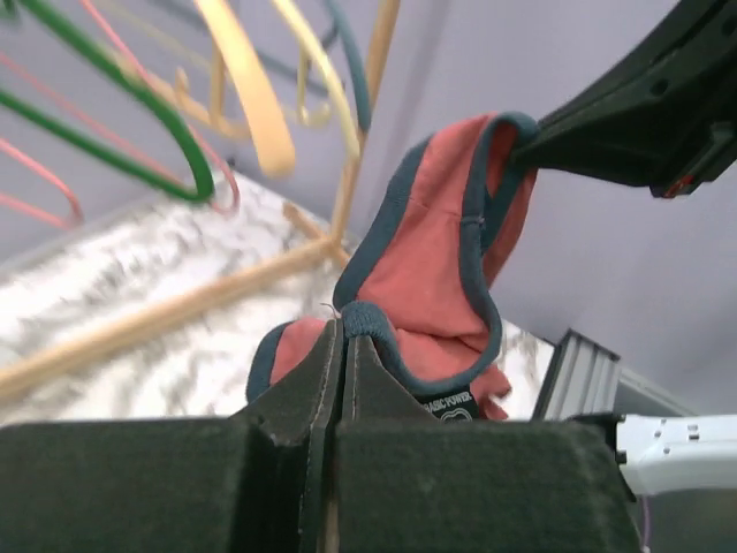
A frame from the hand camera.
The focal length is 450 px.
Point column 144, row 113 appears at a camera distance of 28 inches.
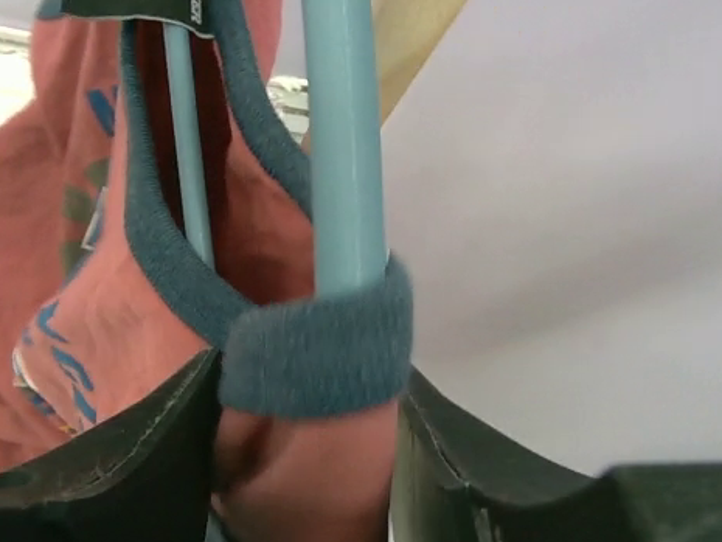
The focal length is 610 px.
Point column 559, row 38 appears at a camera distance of 13 inches.
